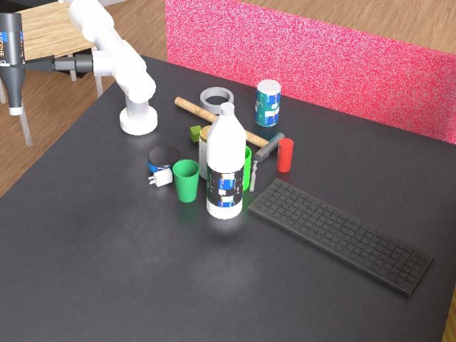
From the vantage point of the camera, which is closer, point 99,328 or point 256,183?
point 99,328

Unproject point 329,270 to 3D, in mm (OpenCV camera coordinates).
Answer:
(230, 225, 1490)

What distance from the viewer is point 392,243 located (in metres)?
1.530

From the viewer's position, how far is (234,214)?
1.597m

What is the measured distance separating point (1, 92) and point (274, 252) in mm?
2231

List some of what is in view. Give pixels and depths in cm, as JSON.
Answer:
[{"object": "bottle", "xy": [12, 57], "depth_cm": 148.8}, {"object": "hammer", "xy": [250, 136], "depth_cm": 178.3}]

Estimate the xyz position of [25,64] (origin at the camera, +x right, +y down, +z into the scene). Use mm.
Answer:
(-460, -242, 1490)

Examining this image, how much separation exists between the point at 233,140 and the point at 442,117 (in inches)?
34.09

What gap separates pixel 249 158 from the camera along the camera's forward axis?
63.21 inches

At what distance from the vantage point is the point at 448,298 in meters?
1.442

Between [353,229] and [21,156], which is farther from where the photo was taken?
[21,156]

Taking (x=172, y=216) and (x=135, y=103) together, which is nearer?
(x=172, y=216)

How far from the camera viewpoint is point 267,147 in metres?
1.749

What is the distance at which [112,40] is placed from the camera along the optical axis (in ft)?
5.027

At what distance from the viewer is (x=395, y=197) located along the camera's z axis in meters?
1.663

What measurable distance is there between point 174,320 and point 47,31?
6.515ft

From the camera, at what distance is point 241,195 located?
1574mm

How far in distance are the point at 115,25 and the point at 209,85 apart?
6.872 ft
